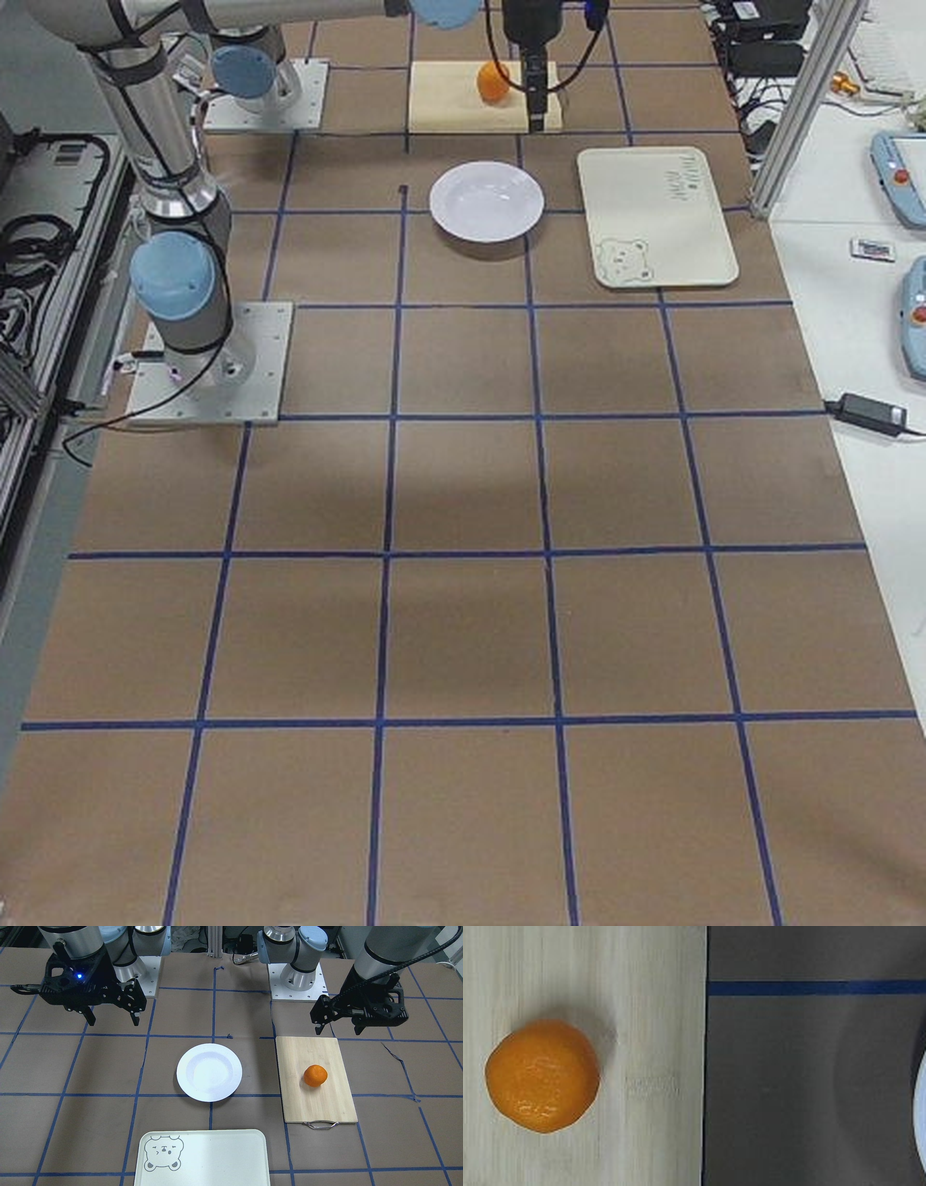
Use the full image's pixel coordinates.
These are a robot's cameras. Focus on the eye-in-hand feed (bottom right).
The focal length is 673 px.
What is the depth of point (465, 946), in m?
0.472
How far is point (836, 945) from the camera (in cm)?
47.2
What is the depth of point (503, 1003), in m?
0.475
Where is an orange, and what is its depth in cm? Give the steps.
Pixel: (543, 1074)
Opposite edges: (509, 1118), (581, 1031)
Apparent span = sqrt((581 - 509)^2 + (1118 - 1031)^2) = 113 px
True span: about 7.3 cm
Distance = focal length * true span / apparent span = 673 * 7.3 / 113 = 43.5 cm
